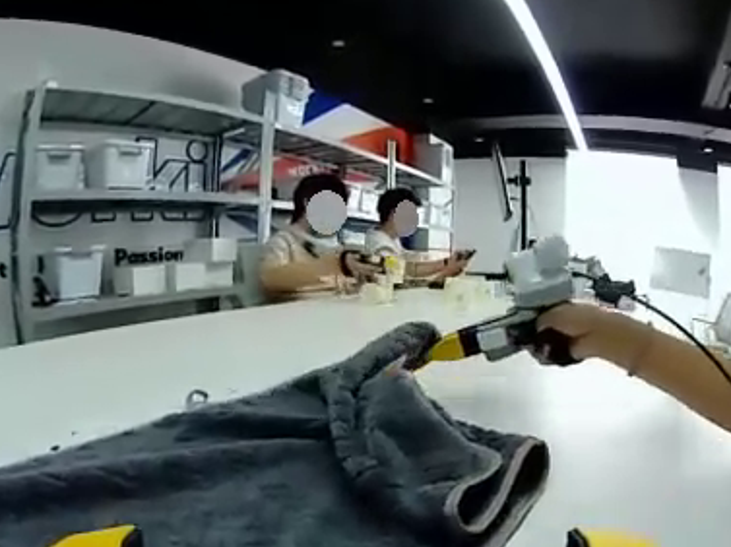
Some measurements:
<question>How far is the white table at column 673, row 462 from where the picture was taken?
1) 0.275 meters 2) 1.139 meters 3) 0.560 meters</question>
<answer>1</answer>
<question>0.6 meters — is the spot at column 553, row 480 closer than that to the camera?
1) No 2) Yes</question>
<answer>2</answer>
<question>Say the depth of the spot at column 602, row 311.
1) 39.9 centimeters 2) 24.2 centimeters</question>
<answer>1</answer>
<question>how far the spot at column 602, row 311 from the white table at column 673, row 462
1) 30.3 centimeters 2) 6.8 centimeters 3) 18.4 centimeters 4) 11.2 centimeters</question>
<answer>3</answer>
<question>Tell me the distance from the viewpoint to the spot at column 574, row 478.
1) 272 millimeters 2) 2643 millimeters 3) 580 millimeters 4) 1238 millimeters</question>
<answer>1</answer>
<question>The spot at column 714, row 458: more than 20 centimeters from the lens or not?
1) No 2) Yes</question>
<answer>2</answer>
